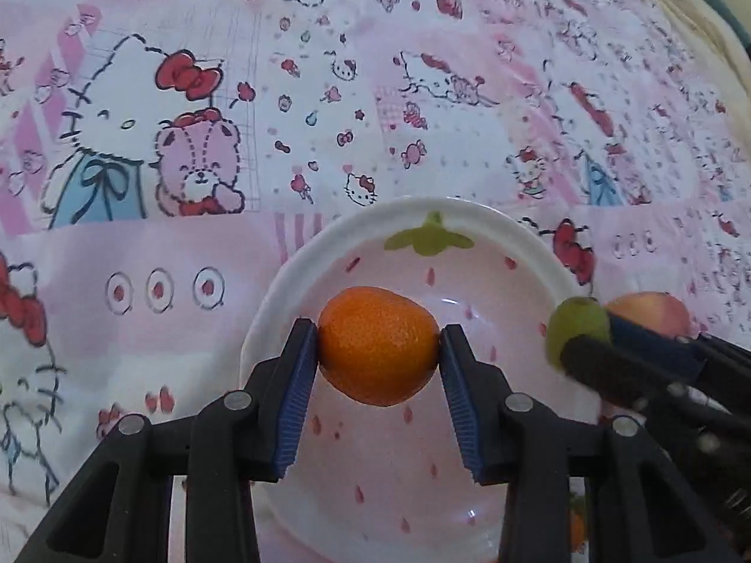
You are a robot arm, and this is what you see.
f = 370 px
deeper of the tangerine and the pink strawberry-print bowl: The pink strawberry-print bowl.
the tangerine measured width: 3.7 cm.
camera depth of the apple: 16.8 cm.
depth to the cartoon-cat bedsheet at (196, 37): 18.5 cm.
